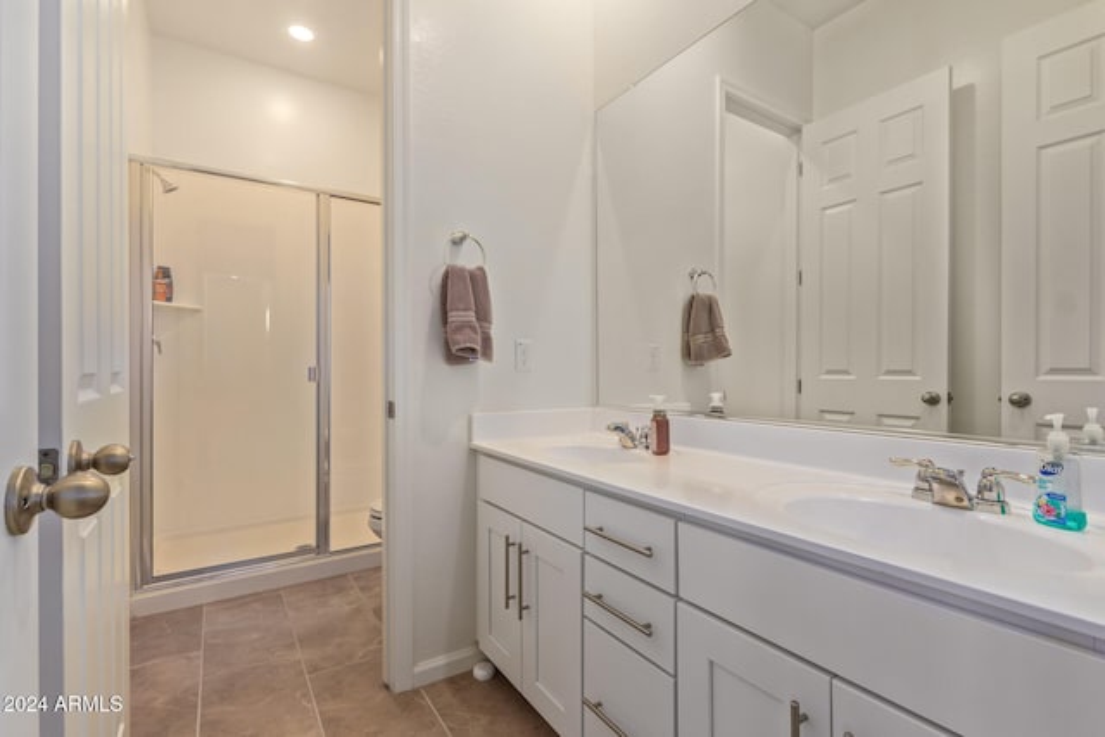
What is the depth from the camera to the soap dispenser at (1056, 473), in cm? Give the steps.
Edges: (1060, 413), (1059, 529)
Actual span across the view ≈ 19.1 cm
Apparent span = √((1060 − 1059)² + (529 − 413)²) = 116 px
Focal length ≈ 520 px
Depth = focal length × actual span / apparent span = 520 × 19.1 / 116 = 85.6 cm
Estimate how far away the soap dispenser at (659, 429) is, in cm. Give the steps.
Edges: (660, 395), (659, 456)
Actual span across the view ≈ 18.9 cm
Apparent span = √((660 − 659)² + (456 − 395)²) = 61 px
Depth = focal length × actual span / apparent span = 520 × 18.9 / 61 = 161.1 cm
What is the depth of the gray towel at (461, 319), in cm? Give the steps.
Edges: (453, 263), (464, 363)
Actual span across the view ≈ 32.8 cm
Apparent span = √((464 − 453)² + (363 − 263)²) = 101 px
Depth = focal length × actual span / apparent span = 520 × 32.8 / 101 = 168.9 cm
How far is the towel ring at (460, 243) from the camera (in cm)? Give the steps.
Edges: (448, 239), (486, 254)
Actual span across the view ≈ 13.9 cm
Apparent span = √((486 − 448)² + (254 − 239)²) = 41 px
Depth = focal length × actual span / apparent span = 520 × 13.9 / 41 = 176.3 cm
